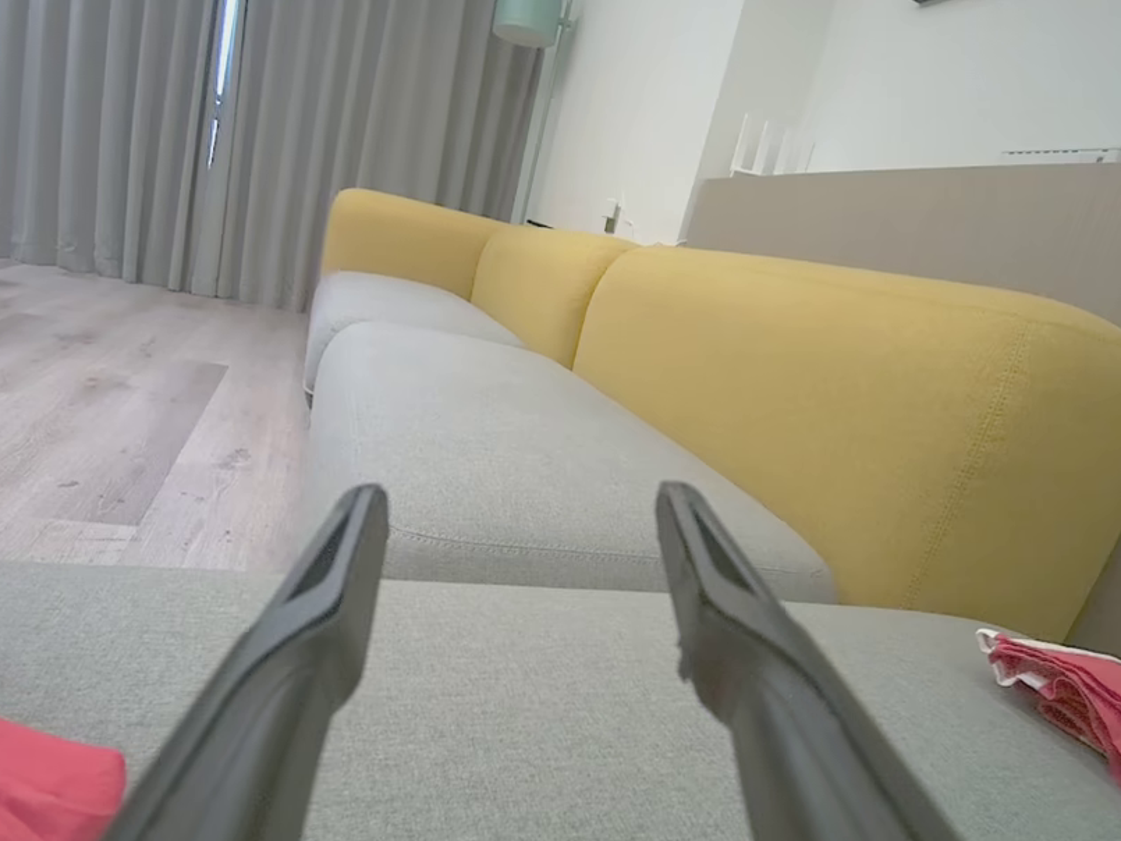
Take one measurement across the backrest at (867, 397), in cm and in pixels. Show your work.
Actual size ≈ 40.9 cm
Endpoints: (835, 582), (889, 274)
Size in pixels = √((889 − 835)² + (582 − 274)²) = 313 px
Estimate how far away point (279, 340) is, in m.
2.70
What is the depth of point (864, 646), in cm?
48.7
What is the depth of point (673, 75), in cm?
204.8
